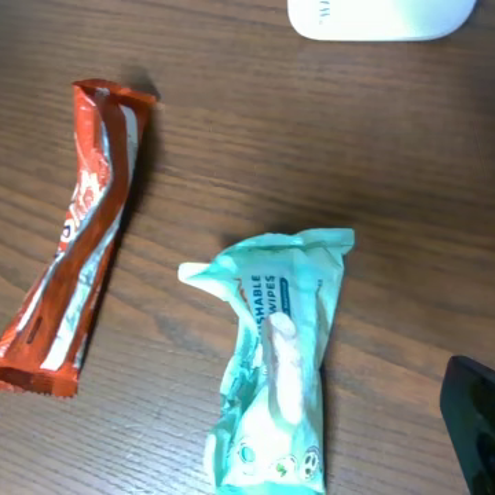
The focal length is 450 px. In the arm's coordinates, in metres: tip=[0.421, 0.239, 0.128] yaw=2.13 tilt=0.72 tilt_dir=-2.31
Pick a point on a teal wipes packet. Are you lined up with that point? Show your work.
Teal wipes packet: at (274, 274)
Spot straight below the gripper: (257, 389)
Offset right in the image ≈ 0.009 m
Offset up in the image ≈ 0.048 m
Image right, in the arm's axes = (cos(yaw), sin(yaw)) = (cos(2.13), sin(2.13)) = (-0.531, 0.848)
Image up, in the arm's axes = (-sin(yaw), cos(yaw)) = (-0.848, -0.531)
Move = offset right × image right + offset up × image up = 0.009 × (-0.531, 0.848) + 0.048 × (-0.848, -0.531) = (-0.045, -0.018) m
New position = tip + move = (0.421, 0.239) + (-0.045, -0.018) = (0.376, 0.221) m
Length of the move = √((-0.045)² + (-0.018)²) = 0.048 m
Lined up (within 0.02 m)? 0.048 ≥ 0.02, so no
